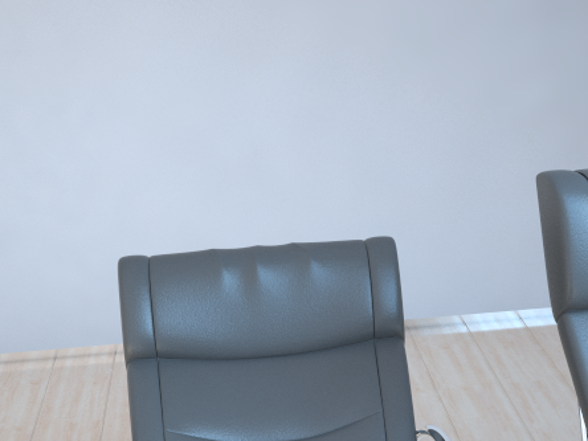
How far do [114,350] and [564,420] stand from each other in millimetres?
1929

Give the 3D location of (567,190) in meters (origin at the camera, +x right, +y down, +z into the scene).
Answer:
(0.57, -0.06, 2.44)

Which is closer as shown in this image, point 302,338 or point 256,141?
point 302,338

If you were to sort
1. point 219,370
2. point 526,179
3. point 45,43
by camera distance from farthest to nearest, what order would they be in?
point 526,179 → point 45,43 → point 219,370

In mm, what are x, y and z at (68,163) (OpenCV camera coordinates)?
(-893, -222, 4731)

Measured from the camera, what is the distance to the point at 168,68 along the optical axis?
4.66 metres

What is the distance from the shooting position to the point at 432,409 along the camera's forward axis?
4254mm

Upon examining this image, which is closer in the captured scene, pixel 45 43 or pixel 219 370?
pixel 219 370

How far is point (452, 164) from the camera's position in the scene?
191 inches

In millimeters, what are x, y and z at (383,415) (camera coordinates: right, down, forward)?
(218, 476, 2841)

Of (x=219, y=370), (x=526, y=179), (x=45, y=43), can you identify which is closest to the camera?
(x=219, y=370)

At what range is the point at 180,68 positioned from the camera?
15.3 feet

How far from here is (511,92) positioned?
4.79 meters

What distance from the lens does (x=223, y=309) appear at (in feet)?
9.90

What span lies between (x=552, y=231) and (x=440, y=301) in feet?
8.44

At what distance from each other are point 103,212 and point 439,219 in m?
1.38

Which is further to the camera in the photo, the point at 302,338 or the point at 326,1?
the point at 326,1

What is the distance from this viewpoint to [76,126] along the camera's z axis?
4.69m

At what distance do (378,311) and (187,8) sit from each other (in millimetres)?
2003

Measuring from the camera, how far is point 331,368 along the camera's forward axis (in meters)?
2.97

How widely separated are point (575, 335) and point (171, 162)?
2.61m

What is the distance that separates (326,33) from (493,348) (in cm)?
143

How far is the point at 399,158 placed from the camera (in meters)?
4.83
